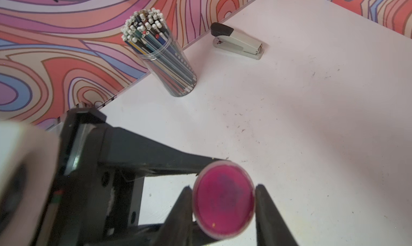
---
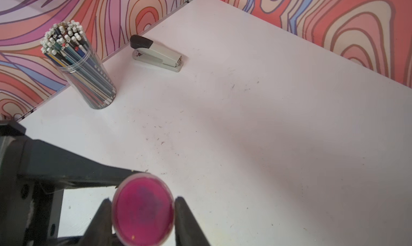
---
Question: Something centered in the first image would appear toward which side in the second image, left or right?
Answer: Left

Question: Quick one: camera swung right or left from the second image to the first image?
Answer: Left

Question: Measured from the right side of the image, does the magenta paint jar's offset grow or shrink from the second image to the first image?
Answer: Shrink

